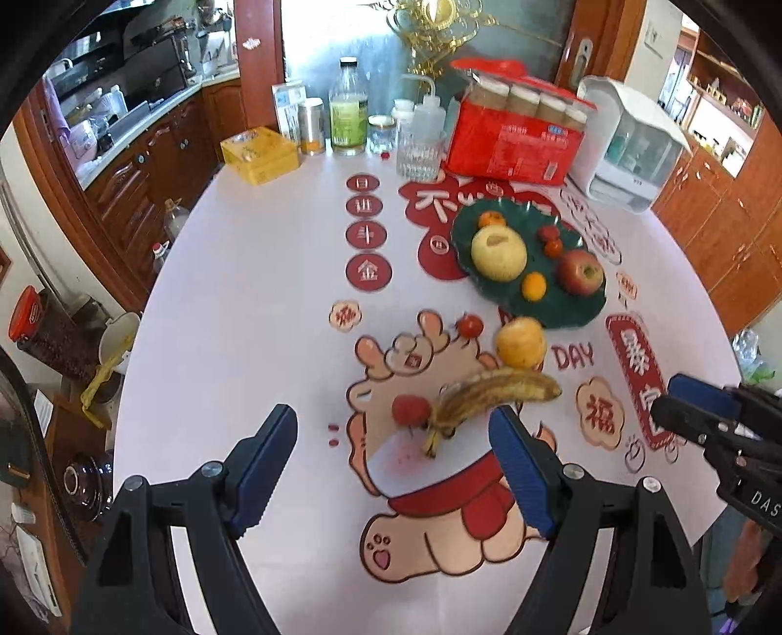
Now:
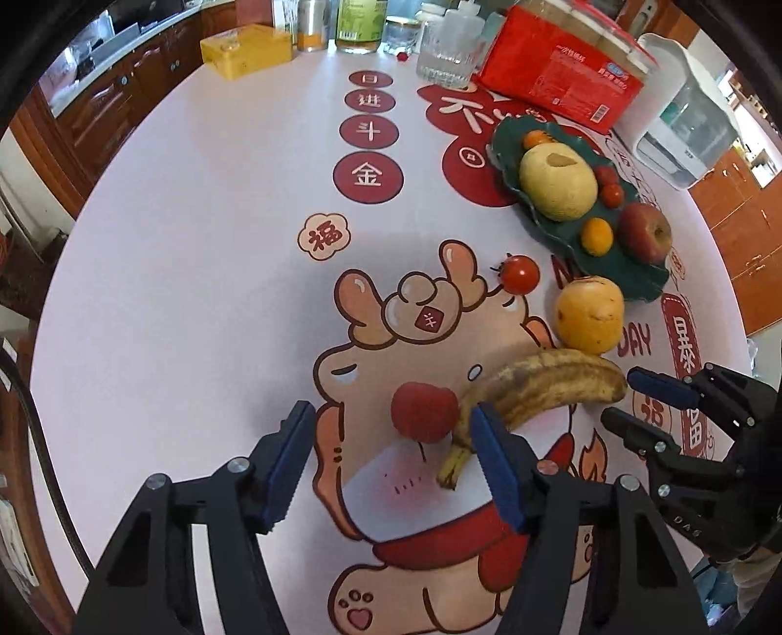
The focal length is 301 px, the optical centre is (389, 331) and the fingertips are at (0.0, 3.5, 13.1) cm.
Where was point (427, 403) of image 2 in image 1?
[411, 406]
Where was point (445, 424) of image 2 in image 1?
[422, 418]
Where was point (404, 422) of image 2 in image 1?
[399, 419]
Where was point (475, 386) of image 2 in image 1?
[440, 395]
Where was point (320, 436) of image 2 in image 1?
[352, 432]
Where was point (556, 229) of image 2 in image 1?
[505, 287]
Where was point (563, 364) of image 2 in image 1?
[496, 376]
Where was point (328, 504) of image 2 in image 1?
[359, 473]
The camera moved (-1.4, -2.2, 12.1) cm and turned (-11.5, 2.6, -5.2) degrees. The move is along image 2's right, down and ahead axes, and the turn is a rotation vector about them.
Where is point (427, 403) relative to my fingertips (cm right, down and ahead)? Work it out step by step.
Same point in image 1: (411, 406)
Lens distortion: small
Corrected for the turn = (411, 406) rotated by (11.5, -2.6, 5.2) degrees = (393, 345)
Disparity in y = 345 - 403 = -58 px
Pixels from centre = 345 - 331 = 14 px
Depth = (focal length * move down - pixels from centre * move ahead) / disparity = (301 * (-2.2) - 14 * 12.1) / (-58) = (-662.2 - 169.4) / (-58) = -831.6 / (-58) = 14.3 cm
Right of the camera = (x - centre x) * depth / focal length = (427 - 389) * 14.3 / 301 = 1.8 cm
Down from the camera = (y - centre y) * depth / focal length = (403 - 331) * 14.3 / 301 = 3.4 cm
From the fingertips = (right, down, depth) - fingertips = (1.8, 3.4, 14.3) - (0.0, 3.5, 13.1) = (1.8, -0.1, 1.2) cm
Between the fingers? maybe
